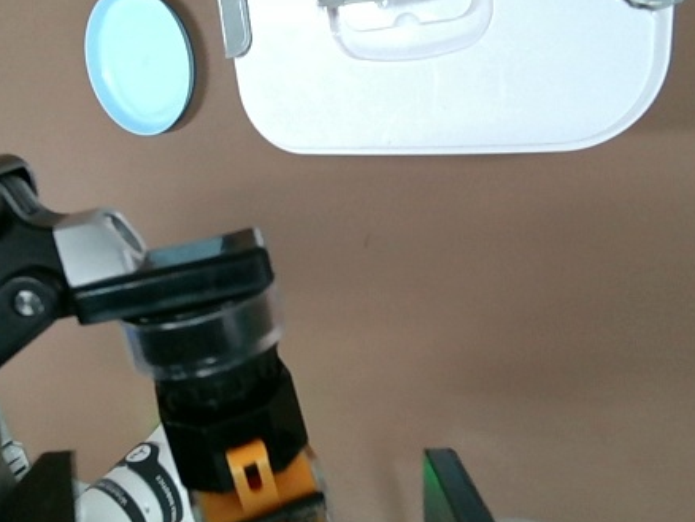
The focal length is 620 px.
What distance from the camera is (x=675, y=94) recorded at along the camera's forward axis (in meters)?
0.52

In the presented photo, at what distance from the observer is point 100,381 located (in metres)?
1.07

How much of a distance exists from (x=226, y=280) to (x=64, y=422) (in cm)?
116.1

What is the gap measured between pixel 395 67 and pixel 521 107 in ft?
0.31

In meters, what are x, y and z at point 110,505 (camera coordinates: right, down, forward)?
(-0.314, 0.324, 0.793)

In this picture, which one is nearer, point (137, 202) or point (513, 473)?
point (513, 473)

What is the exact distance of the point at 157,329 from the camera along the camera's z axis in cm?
21.5

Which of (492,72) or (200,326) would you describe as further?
(492,72)

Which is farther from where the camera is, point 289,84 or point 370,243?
point 370,243

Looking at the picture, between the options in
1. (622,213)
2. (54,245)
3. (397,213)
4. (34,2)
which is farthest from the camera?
(34,2)

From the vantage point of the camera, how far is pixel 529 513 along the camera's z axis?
29.16 inches

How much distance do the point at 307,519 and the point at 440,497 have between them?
13.3cm

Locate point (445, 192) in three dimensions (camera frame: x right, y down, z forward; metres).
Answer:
(0.099, -0.070, 0.639)

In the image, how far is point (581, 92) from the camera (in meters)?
0.41

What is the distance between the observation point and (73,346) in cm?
107.7

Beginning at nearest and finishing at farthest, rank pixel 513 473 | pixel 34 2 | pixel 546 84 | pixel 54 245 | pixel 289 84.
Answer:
pixel 54 245
pixel 546 84
pixel 289 84
pixel 513 473
pixel 34 2

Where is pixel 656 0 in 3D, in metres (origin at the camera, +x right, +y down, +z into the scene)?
(0.178, -0.151, 0.367)

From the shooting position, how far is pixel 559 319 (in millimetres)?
635

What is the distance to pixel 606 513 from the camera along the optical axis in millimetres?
694

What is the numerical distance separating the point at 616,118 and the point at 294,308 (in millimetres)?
483

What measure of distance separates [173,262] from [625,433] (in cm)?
57.8

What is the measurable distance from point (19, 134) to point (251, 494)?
34.98 inches

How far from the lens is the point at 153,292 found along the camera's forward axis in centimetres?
20.9
